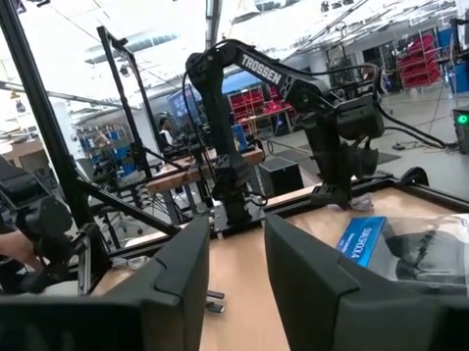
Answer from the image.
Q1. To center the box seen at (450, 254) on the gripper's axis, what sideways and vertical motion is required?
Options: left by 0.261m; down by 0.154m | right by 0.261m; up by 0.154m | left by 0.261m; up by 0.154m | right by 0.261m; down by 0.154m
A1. right by 0.261m; down by 0.154m

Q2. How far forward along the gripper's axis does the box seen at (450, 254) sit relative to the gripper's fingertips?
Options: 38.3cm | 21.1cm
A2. 21.1cm

